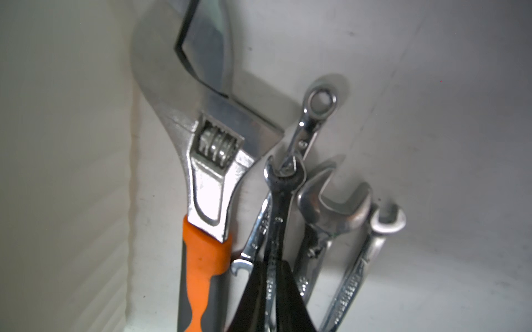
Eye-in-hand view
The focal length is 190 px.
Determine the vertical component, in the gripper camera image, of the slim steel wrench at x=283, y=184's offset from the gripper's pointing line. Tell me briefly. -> 4.8 cm up in the tool frame.
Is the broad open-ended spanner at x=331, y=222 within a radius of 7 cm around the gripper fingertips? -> Yep
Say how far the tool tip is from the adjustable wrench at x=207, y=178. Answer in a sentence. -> That's about 5.6 cm.
